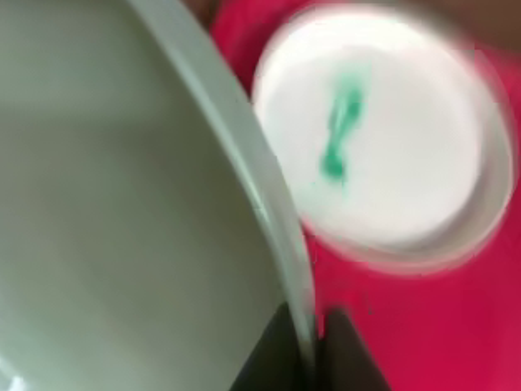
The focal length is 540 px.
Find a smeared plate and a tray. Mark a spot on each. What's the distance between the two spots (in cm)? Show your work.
Smeared plate: at (385, 136), depth ≈ 37.1 cm
Tray: at (515, 337), depth ≈ 34.1 cm
Gap across the image ≈ 15.0 cm
Depth gap = 37.1 − 34.1 = 3.0 cm
Total distance = √(gap across the image² + depth gap²) = √(15.0² + 3.0²) = 15.3 cm
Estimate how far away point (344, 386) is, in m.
0.064
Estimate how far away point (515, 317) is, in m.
0.347
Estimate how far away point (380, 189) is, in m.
0.353
